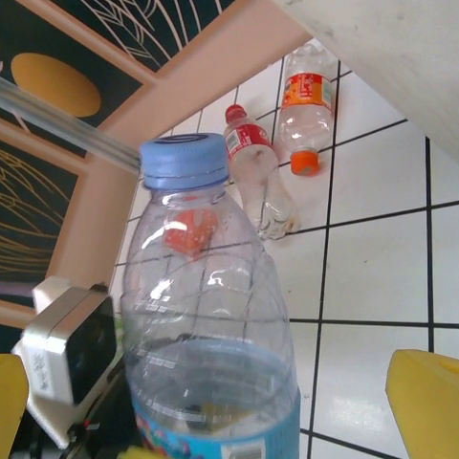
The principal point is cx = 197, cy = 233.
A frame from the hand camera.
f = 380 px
> I need the 3D location of the bottle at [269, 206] in the camera's coordinate frame (x right, y down, z forward). What is it in centimetres?
(9.1, -3.5, 48.0)
